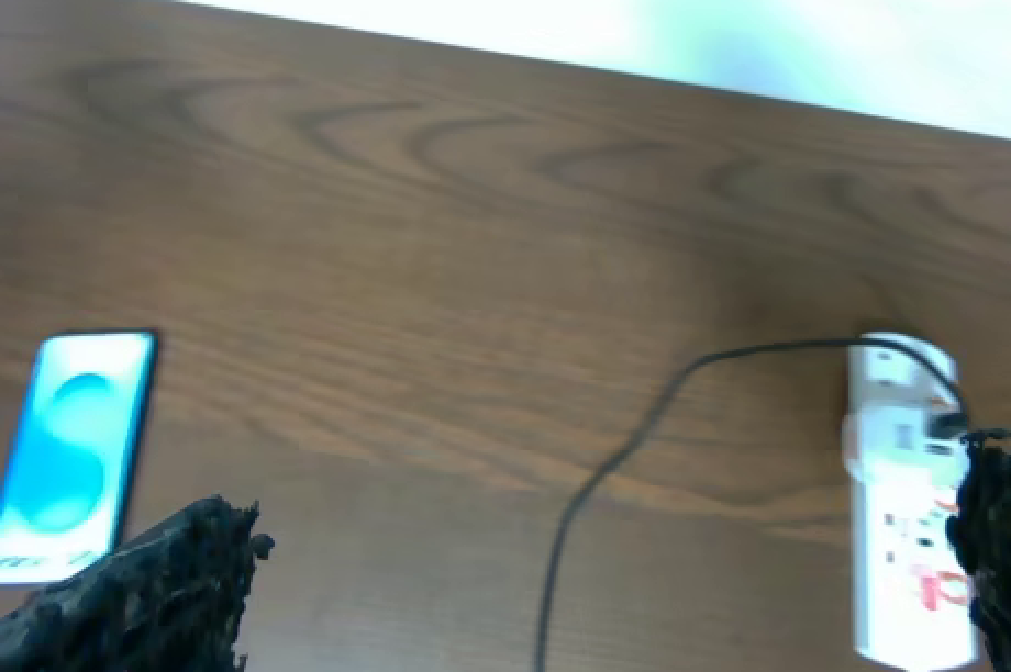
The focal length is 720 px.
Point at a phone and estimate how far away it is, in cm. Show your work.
Location: (56, 525)
Edge pixels: (40, 580), (107, 332)
Apparent size = sqrt((107 - 40)^2 + (580 - 332)^2) = 257 px
True size ≈ 15.5 cm
Depth = focal length * true size / apparent size = 720 * 15.5 / 257 = 43.4 cm
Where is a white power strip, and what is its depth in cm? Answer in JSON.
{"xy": [915, 633], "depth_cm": 41.5}
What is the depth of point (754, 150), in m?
0.58
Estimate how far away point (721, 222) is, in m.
0.55
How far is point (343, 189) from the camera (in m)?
0.55
